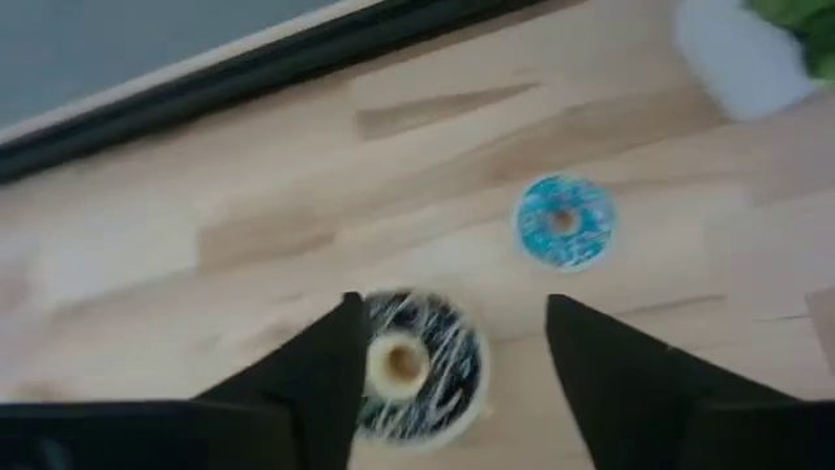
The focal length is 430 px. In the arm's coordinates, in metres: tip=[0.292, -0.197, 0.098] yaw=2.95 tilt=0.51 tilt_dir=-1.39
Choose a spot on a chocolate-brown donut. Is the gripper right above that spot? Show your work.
Chocolate-brown donut: at (411, 363)
Spot straight below the gripper: (485, 298)
Gap right in the image ≈ -0.034 m
Gap up in the image ≈ -0.030 m
Image right, in the arm's axes = (cos(yaw), sin(yaw)) = (cos(2.95), sin(2.95)) = (-0.982, 0.190)
Image up, in the arm's axes = (-sin(yaw), cos(yaw)) = (-0.190, -0.982)
Move = gap right · image right + gap up · image up = -0.034 · (-0.982, 0.190) + (-0.030) · (-0.190, -0.982) = (0.039, 0.023) m
New position = tip + move = (0.292, -0.197) + (0.039, 0.023) = (0.331, -0.174) m
Distance to move = √(0.039² + 0.023²) = 0.045 m
Lined up (within 0.02 m)? 0.045 ≥ 0.02, so no
